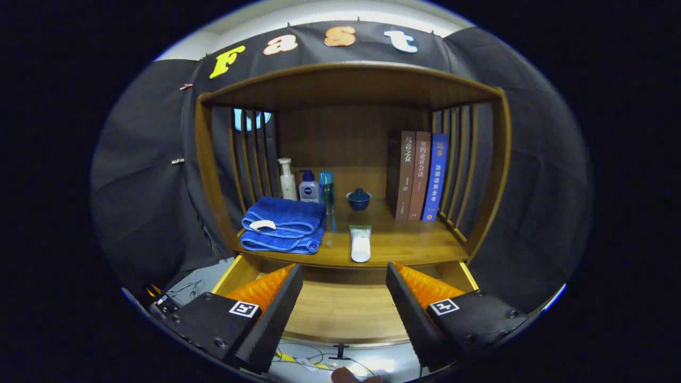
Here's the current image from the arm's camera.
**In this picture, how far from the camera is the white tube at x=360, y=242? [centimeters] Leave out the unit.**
32.6

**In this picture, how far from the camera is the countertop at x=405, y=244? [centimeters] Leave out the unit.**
35.1

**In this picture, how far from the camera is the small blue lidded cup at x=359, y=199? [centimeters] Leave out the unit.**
49.1

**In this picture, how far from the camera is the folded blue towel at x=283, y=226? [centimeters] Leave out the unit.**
34.5

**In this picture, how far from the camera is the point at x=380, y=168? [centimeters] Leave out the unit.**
55.6

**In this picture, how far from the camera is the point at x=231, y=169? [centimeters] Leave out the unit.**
88.9

